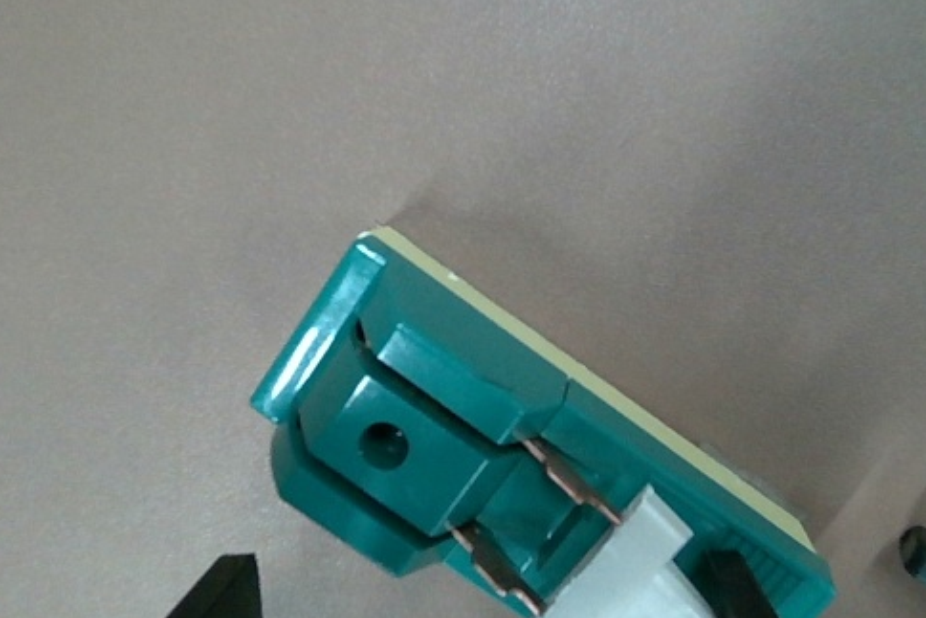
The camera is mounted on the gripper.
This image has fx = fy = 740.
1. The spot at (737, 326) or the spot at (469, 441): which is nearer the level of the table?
The spot at (737, 326).
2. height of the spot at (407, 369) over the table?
Approximately 1.8in.
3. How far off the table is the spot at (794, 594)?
Approximately 1.3in.
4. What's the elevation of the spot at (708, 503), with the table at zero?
Approximately 1.3in.
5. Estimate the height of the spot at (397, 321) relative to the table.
Approximately 1.8in.
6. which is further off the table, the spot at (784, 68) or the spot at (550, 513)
The spot at (550, 513).
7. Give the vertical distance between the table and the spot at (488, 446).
Approximately 1.8in.
